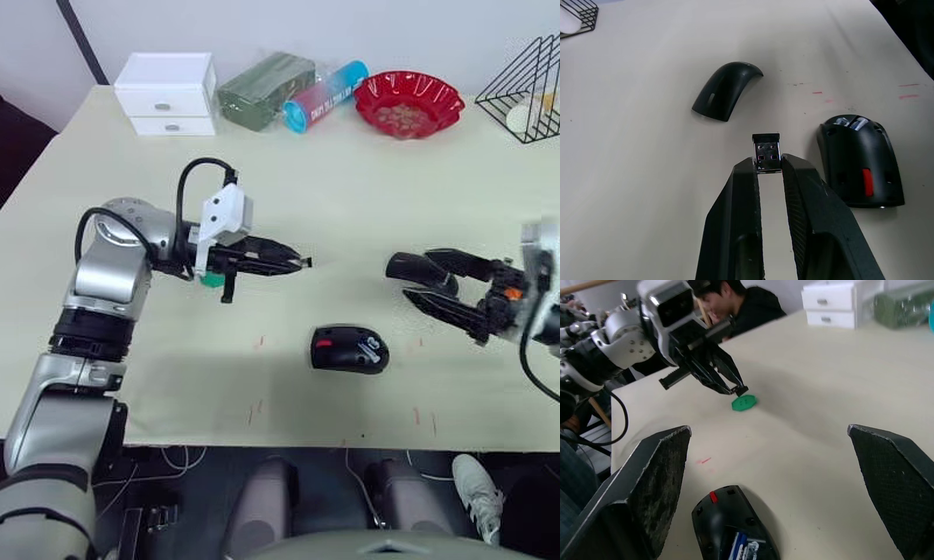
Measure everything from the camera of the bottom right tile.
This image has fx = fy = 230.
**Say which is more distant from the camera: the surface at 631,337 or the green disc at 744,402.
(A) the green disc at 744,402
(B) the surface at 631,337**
A

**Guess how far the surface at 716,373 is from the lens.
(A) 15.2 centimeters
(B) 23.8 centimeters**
B

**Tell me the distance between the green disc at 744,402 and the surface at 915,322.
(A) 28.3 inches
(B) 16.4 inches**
B

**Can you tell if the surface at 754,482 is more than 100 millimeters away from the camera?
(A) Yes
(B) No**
A

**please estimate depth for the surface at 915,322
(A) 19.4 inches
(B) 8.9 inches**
A

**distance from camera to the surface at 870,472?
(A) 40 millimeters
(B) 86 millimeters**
B

